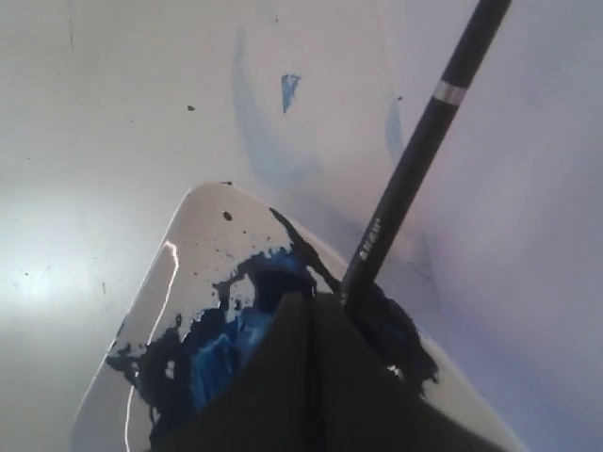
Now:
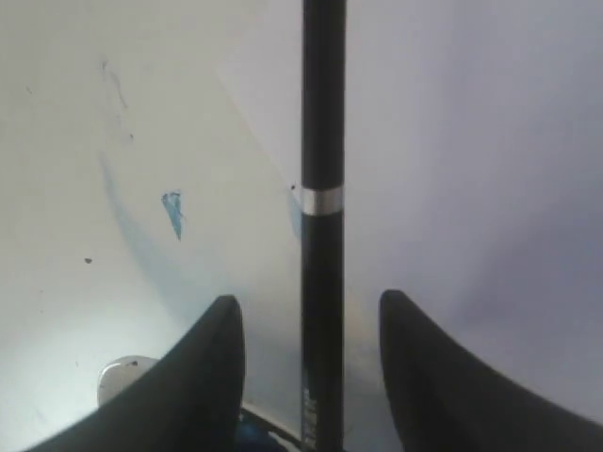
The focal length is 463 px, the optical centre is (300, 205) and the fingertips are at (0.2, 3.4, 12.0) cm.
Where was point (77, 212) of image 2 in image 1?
[196, 68]
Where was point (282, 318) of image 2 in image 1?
[353, 199]
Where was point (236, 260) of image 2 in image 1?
[327, 143]
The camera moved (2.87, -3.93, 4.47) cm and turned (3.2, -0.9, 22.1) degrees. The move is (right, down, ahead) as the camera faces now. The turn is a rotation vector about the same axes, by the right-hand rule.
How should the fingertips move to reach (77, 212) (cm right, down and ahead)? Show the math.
Same point in image 1: (196, 68)
Lens distortion: small
Without the rotation = (196, 68) rotated by (-3.2, 0.9, -22.1) degrees = (166, 142)
Shift in x = 166 - 77 = 89 px
Pixels from centre = 166 - 300 = -134 px
Depth = (focal length · move right - pixels from centre · move ahead) / shift = (463 · 2.87 - (-134) · 4.47) / 89 = (1328.81 - (-598.98)) / 89 = 1927.79 / 89 = 21.7 cm
Right of the camera ≈ -10.3 cm
Down from the camera ≈ 0.3 cm
Offset = (right, down, depth) - fingertips = (-10.3, 0.3, 21.7) - (0.2, 3.4, 12.0) = (-10.5, -3.1, 9.7) cm
Would closing now pinch that exact spot? no
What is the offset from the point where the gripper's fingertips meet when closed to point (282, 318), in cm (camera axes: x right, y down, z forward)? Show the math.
Same point in image 1: (353, 199)
Lens distortion: small
Without the rotation = (353, 199) rotated by (-3.2, 0.9, -22.1) degrees = (359, 203)
Shift in y = 203 - 318 = -115 px
Pixels from centre = 203 - 205 = -2 px
Depth = (focal length · move down - pixels from centre · move ahead) / shift = (463 · (-3.93) - (-2) · 4.47) / (-115) = (-1819.59 - (-8.94)) / (-115) = -1810.65 / (-115) = 15.7 cm
Right of the camera = (x - centre x) · depth / focal length = (282 - 300) · 15.7 / 463 = -0.6 cm
Down from the camera = (y - centre y) · depth / focal length = (318 - 205) · 15.7 / 463 = 3.8 cm
Offset = (right, down, depth) - fingertips = (-0.6, 3.8, 15.7) - (0.2, 3.4, 12.0) = (-0.8, 0.4, 3.7) cm
Would closing now pinch that exact spot? no
